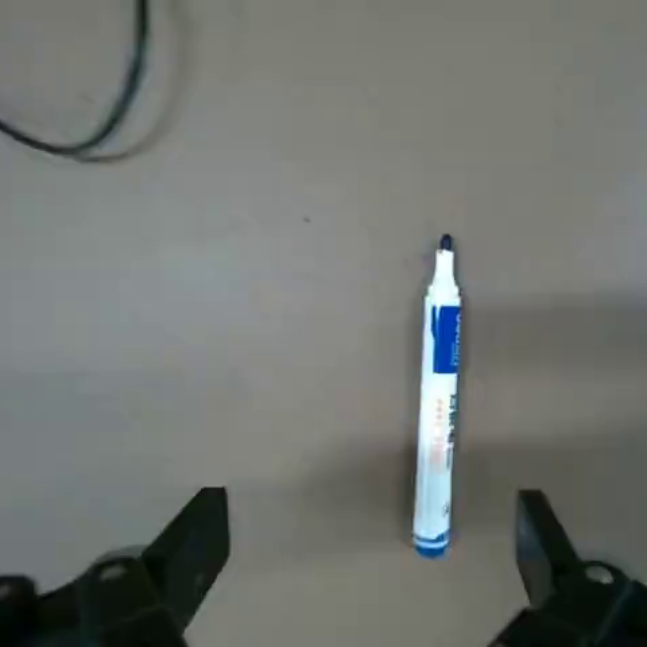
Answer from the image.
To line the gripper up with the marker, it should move 0.021 m right and 0.011 m up.
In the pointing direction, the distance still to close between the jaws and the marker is 0.066 m.
